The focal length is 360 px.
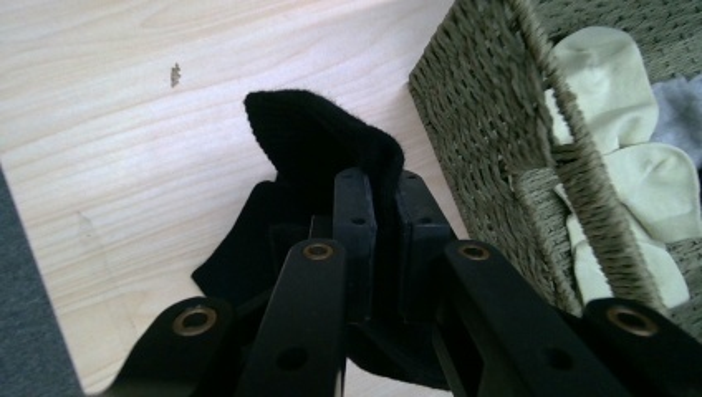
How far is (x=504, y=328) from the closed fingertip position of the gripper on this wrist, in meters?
0.059

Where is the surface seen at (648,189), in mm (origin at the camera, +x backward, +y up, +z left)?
(-252, 6, -212)

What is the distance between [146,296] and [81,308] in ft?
0.118

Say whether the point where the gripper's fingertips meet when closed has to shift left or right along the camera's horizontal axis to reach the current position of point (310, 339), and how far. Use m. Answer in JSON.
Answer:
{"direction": "left", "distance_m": 0.017}

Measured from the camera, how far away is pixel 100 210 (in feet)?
0.714

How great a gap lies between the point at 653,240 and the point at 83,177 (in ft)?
1.268

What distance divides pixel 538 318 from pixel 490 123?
0.477 feet

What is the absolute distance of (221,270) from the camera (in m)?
0.223

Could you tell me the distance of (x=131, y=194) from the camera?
22.1 centimetres

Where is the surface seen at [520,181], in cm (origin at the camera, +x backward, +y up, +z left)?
(-18.0, 0.8, -8.7)

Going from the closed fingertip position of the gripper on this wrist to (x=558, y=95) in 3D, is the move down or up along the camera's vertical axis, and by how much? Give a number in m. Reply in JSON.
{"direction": "up", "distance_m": 0.046}

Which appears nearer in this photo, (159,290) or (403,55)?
(159,290)

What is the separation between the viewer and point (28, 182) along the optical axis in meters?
0.214

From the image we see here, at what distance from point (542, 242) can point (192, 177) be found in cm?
20.6

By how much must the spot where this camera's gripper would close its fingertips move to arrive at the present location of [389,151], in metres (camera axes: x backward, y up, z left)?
(-0.006, 0.022, -0.003)

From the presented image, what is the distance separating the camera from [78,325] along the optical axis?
0.209 meters

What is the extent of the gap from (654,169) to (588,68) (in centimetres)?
8.6

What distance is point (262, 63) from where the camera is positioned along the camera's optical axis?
0.243m

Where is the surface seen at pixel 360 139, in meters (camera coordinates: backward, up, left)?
(-0.120, 0.019, -0.004)

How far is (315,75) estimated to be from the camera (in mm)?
248

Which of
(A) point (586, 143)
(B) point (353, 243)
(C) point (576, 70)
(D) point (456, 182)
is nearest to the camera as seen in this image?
(B) point (353, 243)

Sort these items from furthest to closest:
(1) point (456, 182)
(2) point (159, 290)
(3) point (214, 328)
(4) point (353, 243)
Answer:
(1) point (456, 182), (2) point (159, 290), (4) point (353, 243), (3) point (214, 328)

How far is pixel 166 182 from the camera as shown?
22.5 cm

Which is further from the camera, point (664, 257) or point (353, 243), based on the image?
point (664, 257)

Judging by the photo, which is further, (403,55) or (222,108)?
(403,55)

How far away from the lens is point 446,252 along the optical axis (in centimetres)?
7.8

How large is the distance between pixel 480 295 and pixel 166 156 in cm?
21.9
